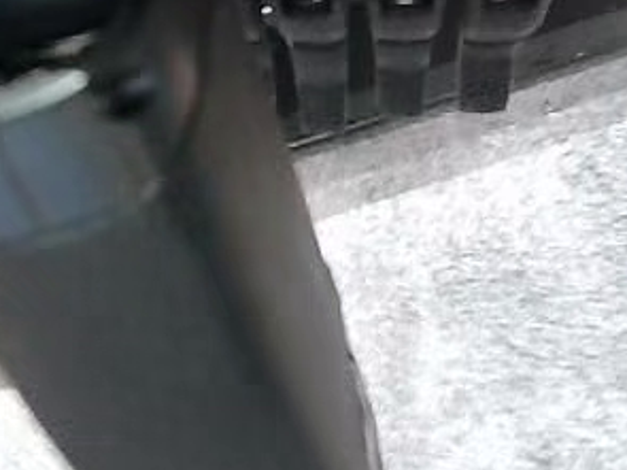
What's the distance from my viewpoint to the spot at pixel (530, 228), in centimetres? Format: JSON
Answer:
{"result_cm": 56.5}
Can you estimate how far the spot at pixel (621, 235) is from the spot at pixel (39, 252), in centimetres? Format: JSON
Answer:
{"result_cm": 57.5}
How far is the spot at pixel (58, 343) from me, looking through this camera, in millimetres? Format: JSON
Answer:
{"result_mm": 66}
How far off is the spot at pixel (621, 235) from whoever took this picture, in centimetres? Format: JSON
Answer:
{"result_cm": 55.3}
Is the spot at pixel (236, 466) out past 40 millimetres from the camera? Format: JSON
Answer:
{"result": true}
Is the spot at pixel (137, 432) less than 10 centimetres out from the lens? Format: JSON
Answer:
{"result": true}
